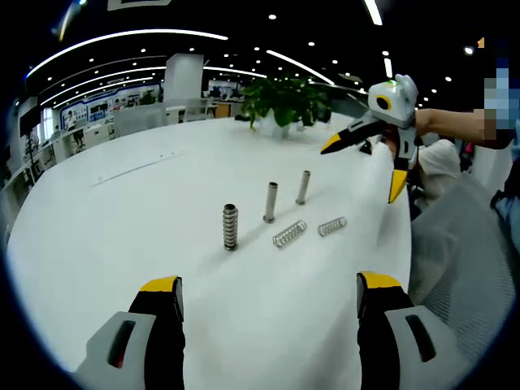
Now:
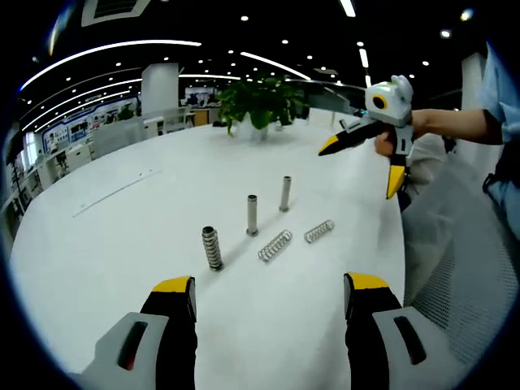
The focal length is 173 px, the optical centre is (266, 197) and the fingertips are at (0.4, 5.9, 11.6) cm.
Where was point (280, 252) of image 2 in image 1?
[293, 241]
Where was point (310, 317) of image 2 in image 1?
[319, 307]
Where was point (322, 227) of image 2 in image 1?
[335, 222]
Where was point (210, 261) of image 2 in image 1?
[226, 239]
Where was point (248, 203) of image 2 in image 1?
[268, 189]
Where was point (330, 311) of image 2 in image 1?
[338, 306]
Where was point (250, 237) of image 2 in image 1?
[266, 224]
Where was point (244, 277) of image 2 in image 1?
[257, 260]
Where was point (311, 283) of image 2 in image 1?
[321, 274]
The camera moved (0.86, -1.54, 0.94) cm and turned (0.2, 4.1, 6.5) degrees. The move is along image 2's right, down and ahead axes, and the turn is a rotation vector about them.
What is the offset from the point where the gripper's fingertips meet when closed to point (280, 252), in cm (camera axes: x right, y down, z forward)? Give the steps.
Same point in image 1: (293, 241)
Lens distortion: too large to triangulate
Depth by eye ≈ 21.3 cm
Right of the camera ≈ 1.7 cm
Down from the camera ≈ 7.1 cm
Offset = (right, down, depth) - fingertips = (1.7, 7.1, 21.3) - (0.4, 5.9, 11.6) = (1.3, 1.2, 9.7) cm
Is that point where the fingertips would close? no
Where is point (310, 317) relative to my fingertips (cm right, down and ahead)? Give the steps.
Same point in image 1: (319, 307)
Lens distortion: too large to triangulate
Depth by eye ≈ 13.7 cm
Right of the camera ≈ 4.3 cm
Down from the camera ≈ 11.9 cm
Offset = (right, down, depth) - fingertips = (4.3, 11.9, 13.7) - (0.4, 5.9, 11.6) = (3.9, 6.0, 2.1) cm
Is that point where the fingertips would close? no
